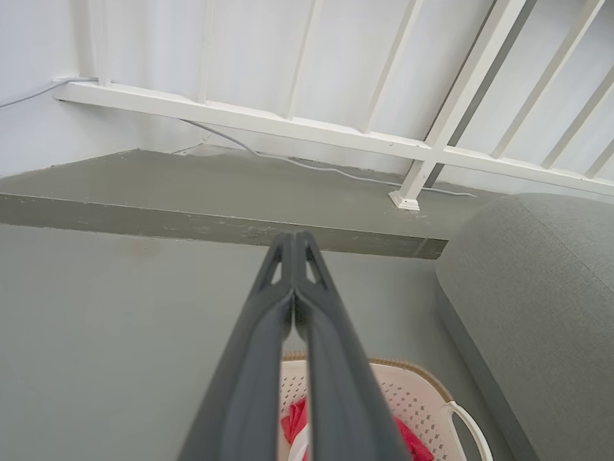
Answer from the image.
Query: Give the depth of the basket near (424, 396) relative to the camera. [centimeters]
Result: 47.1 centimeters
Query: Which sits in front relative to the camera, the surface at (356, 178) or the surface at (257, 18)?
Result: the surface at (257, 18)
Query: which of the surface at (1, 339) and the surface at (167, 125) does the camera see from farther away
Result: the surface at (167, 125)
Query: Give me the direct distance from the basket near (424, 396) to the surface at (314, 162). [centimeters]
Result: 71.5 centimeters
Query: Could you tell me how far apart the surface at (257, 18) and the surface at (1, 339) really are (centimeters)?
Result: 85.3 centimeters
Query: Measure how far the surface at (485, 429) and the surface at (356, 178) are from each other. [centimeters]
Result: 66.2 centimeters
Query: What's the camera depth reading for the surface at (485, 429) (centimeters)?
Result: 56.0 centimeters
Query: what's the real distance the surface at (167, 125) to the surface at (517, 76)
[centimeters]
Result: 100.0 centimeters
